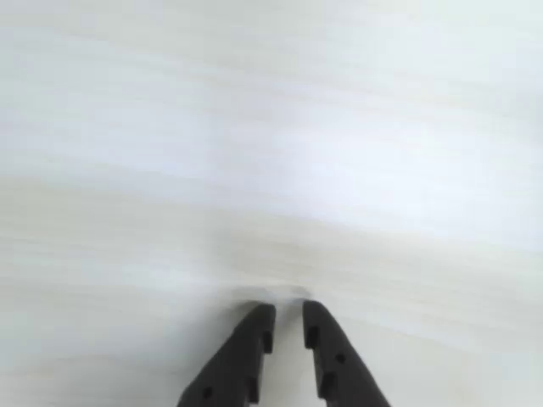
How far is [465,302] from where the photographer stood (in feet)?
0.405
